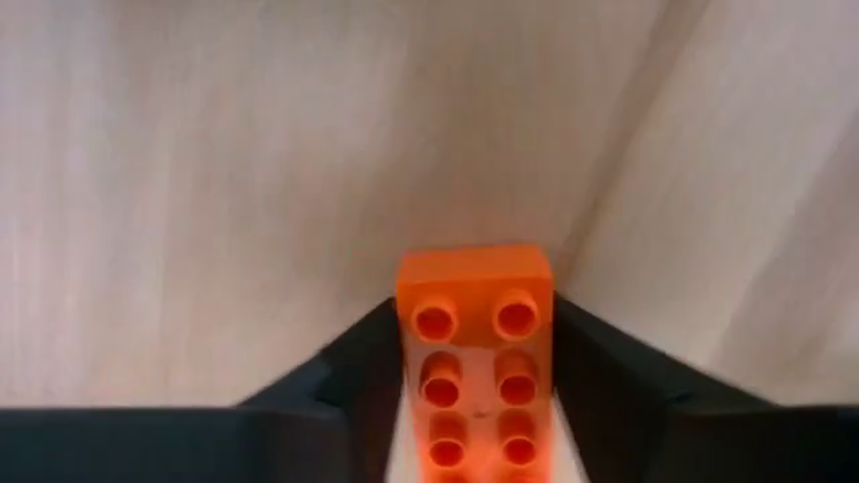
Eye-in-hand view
1. In gripper coordinates, how is the orange block @ (x=473, y=362) offset from the fingertips?
Left by 0.2 cm, then down by 0.0 cm, then back by 1.7 cm.
